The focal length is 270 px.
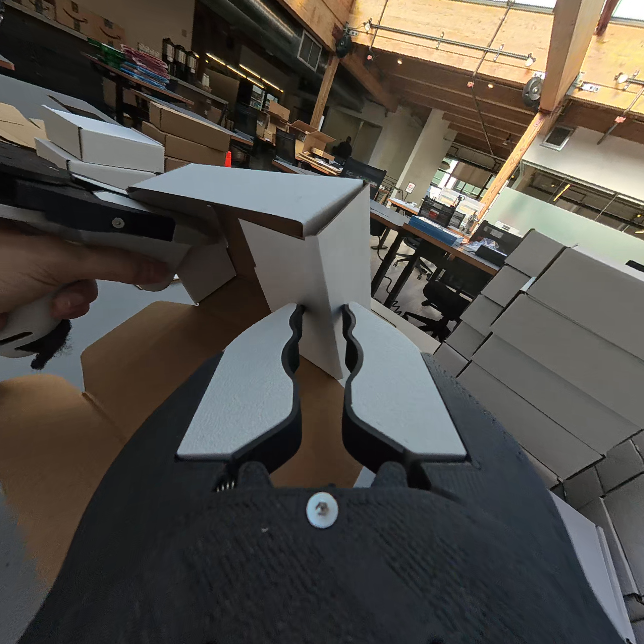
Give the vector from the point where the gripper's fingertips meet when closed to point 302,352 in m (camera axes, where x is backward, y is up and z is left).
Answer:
(-0.044, -0.029, 0.014)

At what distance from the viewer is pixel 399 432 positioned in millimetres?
68

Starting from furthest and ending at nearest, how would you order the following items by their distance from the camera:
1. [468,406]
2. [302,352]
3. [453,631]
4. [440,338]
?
[440,338]
[302,352]
[468,406]
[453,631]

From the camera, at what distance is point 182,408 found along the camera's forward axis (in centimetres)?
7.4

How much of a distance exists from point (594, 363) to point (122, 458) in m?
0.363

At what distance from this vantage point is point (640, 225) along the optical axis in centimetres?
496.8

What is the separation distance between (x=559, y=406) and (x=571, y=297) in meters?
0.127

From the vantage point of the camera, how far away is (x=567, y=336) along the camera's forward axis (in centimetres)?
26.6

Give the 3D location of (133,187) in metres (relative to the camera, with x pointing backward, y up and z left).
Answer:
(-0.174, 0.087, 0.121)

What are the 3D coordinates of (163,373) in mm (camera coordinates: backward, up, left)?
(-201, -39, 118)

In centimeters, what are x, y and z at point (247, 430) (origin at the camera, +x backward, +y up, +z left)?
(-6.8, -2.7, 1.9)

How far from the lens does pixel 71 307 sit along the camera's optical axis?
0.171 m

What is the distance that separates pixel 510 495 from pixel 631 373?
30.3 centimetres

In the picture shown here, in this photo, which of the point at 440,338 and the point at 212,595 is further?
the point at 440,338

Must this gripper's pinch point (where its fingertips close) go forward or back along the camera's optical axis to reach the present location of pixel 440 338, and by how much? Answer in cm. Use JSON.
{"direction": "forward", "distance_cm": 200.8}

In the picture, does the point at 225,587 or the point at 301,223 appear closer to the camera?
the point at 225,587

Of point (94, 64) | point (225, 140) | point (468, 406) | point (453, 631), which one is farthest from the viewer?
point (94, 64)

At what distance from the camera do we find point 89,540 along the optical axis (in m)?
0.049

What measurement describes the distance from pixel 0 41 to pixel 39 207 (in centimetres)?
662.9

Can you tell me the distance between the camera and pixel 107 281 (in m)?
0.371

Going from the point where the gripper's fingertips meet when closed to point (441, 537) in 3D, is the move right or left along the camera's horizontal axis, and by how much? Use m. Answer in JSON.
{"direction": "right", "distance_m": 0.020}

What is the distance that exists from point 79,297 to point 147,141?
556mm

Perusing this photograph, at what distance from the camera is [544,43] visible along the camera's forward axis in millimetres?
4517

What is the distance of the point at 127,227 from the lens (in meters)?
0.154

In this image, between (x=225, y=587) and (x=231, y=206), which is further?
(x=231, y=206)

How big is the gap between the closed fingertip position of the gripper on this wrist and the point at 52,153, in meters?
0.645
